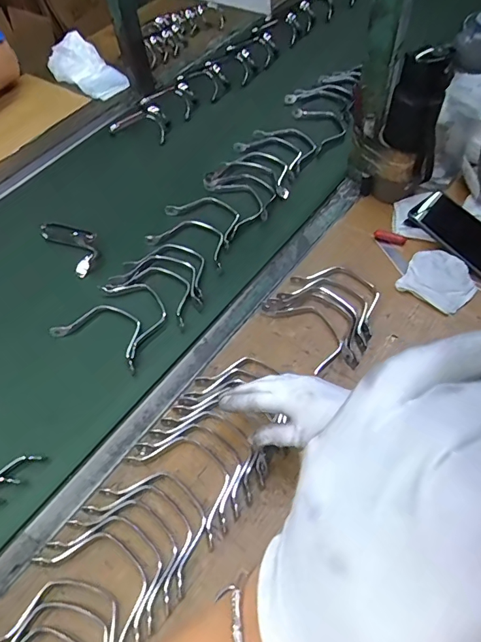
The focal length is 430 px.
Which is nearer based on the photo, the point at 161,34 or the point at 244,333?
the point at 244,333

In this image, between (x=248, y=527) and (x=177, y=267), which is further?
(x=177, y=267)

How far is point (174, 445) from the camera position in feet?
1.73

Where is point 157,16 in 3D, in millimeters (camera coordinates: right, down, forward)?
(-210, -772, 1104)

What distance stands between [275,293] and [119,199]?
354mm

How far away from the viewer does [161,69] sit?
1.03 meters

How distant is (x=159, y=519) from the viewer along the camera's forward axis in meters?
0.49

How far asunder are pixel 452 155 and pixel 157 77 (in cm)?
66.6

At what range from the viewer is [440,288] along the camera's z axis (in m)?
0.62

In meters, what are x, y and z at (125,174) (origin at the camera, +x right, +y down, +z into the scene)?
(-0.216, -0.274, 0.815)

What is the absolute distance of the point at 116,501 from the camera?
49.5cm

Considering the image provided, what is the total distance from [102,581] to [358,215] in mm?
616

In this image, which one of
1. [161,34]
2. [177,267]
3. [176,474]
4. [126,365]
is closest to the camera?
[176,474]

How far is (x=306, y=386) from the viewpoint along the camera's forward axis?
16.80 inches

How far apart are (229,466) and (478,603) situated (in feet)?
1.47

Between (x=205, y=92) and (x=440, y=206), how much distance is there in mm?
545

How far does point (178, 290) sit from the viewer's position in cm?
64.6

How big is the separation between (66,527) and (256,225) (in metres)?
0.51

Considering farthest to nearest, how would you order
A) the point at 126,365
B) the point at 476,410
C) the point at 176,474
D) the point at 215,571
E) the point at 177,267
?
1. the point at 177,267
2. the point at 126,365
3. the point at 176,474
4. the point at 215,571
5. the point at 476,410

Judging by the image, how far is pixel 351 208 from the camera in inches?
28.74

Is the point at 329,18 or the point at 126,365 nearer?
the point at 126,365

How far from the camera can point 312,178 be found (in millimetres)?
774

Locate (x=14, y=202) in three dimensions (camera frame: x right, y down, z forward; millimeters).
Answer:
(-415, -217, 797)
